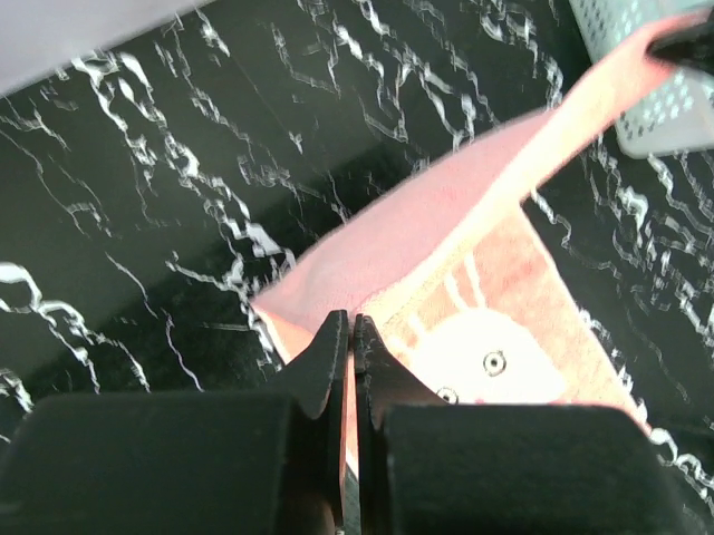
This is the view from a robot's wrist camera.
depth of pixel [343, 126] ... 13.9 inches
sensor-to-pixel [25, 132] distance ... 11.5 inches
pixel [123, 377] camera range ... 11.3 inches
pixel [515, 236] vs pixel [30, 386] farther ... Pixel [515, 236]
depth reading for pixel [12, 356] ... 10.8 inches
